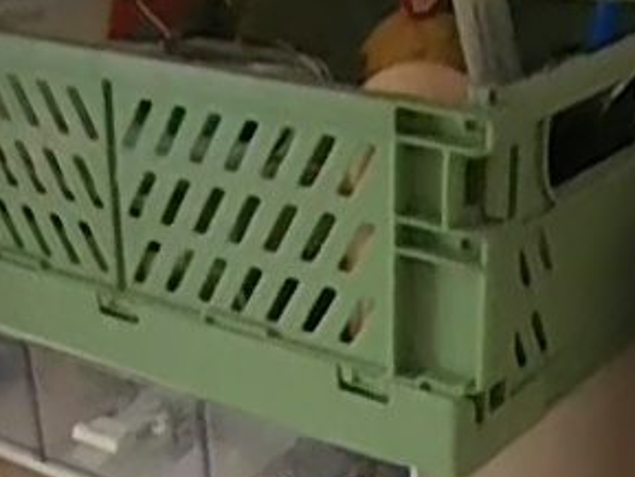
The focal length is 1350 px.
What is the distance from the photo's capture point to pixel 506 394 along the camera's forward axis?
1.197 ft

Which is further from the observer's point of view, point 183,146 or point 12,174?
point 12,174

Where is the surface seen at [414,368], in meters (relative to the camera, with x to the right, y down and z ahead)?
(0.026, 0.035, 0.357)

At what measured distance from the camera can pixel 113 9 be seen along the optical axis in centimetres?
51.7

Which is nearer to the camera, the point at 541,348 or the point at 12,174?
the point at 541,348

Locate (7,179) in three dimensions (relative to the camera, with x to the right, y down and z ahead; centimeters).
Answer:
(-10.1, -1.9, 44.4)

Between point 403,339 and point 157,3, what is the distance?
0.231m

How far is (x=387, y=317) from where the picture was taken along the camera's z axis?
354 mm

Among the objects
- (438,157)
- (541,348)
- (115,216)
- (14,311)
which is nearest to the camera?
(438,157)

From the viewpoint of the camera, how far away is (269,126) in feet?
1.205

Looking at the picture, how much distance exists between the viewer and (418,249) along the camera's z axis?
1.127 feet

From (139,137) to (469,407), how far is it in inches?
4.95

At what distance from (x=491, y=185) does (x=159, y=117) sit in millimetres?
108

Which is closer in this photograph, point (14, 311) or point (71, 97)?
point (71, 97)

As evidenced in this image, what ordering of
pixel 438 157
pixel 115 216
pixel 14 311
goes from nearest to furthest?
pixel 438 157 < pixel 115 216 < pixel 14 311

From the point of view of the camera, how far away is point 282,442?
1.503 ft

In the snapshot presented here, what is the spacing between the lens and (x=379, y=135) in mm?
340

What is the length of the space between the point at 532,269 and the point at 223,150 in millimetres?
92

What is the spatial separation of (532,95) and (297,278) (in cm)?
8.3

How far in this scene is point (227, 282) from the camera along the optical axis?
1.284ft

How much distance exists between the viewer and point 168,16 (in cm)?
54.3

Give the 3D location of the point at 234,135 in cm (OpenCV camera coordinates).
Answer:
(-2.3, -2.8, 37.4)
